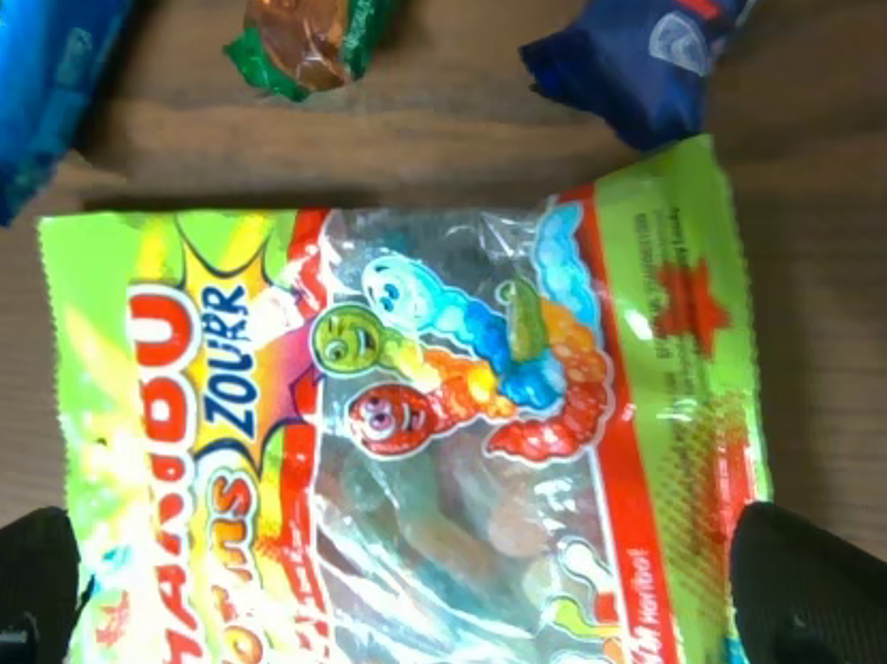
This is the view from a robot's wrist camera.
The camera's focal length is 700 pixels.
### To lose sight of the Oreo packet located at (7, 24) as quickly as possible by panning, which way should the camera go, left or right?
A) right B) left
A) right

### Would the Oreo packet located at (7, 24) be cut away before the middle if you cropped the photo bit by bit from its right side?
A) yes B) no
B) no

